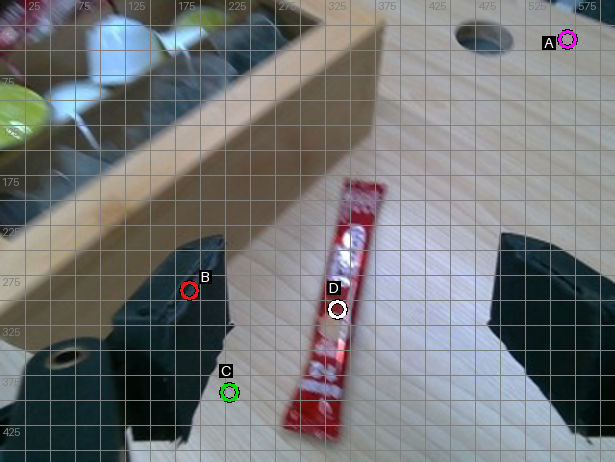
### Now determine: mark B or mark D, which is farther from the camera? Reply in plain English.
Mark D is further away.

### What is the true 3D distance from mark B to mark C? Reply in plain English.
I'd say 15.0 centimeters.

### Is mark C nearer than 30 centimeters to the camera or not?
yep

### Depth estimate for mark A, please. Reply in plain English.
It's about 34.7 centimeters away.

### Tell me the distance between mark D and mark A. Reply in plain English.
About 31.8 centimeters, straight-line.

